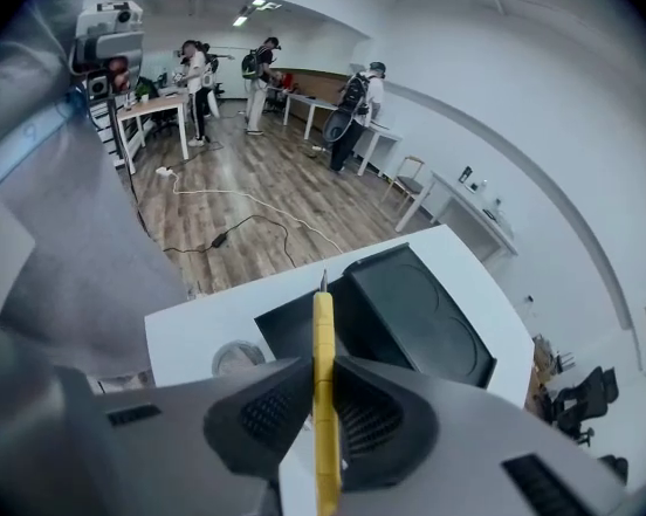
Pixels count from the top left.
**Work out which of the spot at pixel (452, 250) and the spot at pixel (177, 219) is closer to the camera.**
spot at pixel (452, 250)

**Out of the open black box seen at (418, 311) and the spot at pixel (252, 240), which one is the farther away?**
spot at pixel (252, 240)

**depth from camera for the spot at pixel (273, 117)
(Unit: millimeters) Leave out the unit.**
3576

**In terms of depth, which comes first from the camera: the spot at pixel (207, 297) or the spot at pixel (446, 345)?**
spot at pixel (446, 345)

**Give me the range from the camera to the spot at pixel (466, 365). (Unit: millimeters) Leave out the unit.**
171

